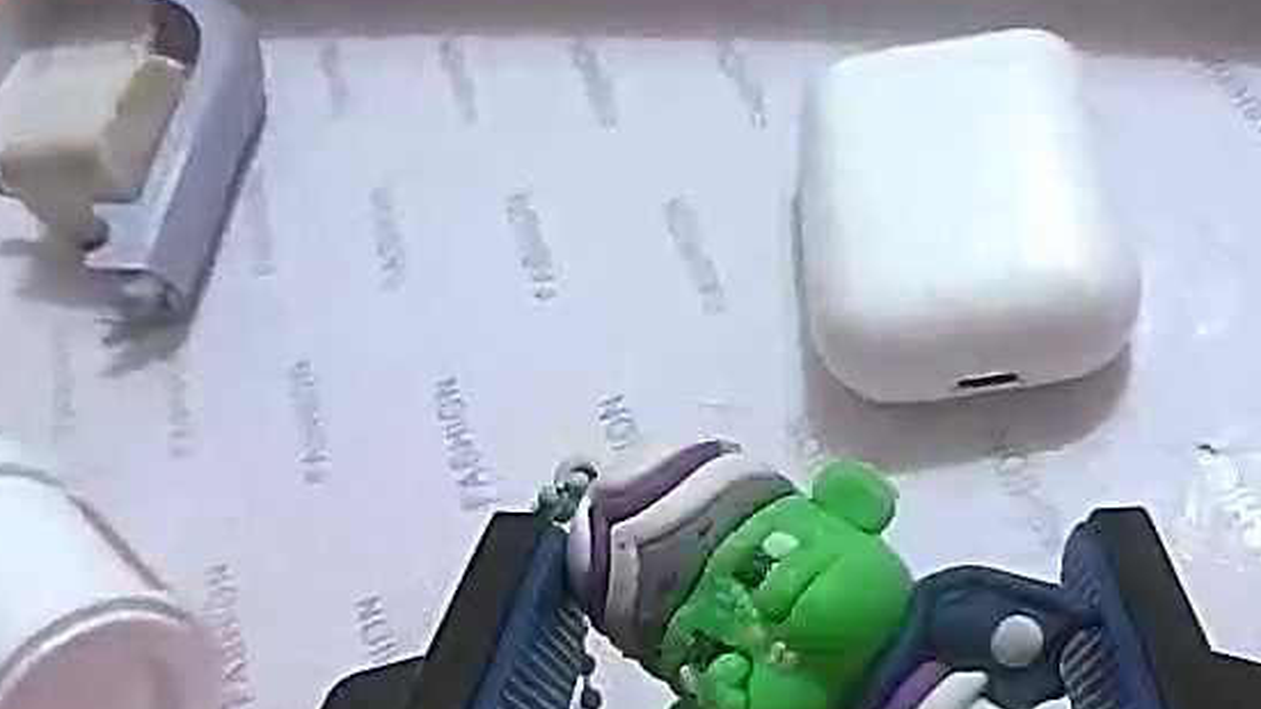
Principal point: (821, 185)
1. In cm, what is the displacement from the camera's optical center to the lilac clip? Use the axes x forward, y left, z up.
(22.1, 10.8, 0.8)
2. With axes x forward, y left, z up, give the vector in cm that goes from the camera to the green figure keychain.
(10.7, 0.2, -3.6)
3. Compute the position of the white bottle relative to the camera in cm. Axis convention: x forward, y left, z up.
(13.6, 9.0, -5.5)
